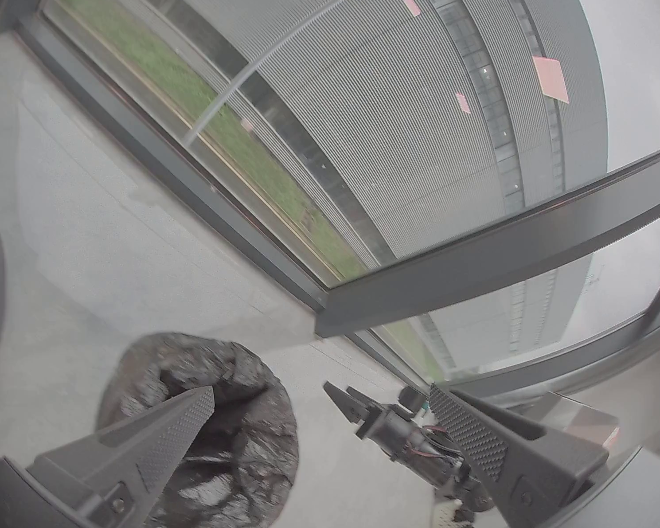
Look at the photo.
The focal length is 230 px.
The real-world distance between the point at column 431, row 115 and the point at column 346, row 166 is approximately 22.2 cm.
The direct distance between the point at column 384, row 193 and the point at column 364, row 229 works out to 12.4 cm.
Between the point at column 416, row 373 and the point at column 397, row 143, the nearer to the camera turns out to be the point at column 397, row 143.
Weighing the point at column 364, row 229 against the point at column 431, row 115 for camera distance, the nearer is the point at column 431, row 115.
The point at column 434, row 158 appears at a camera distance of 48.6 cm.
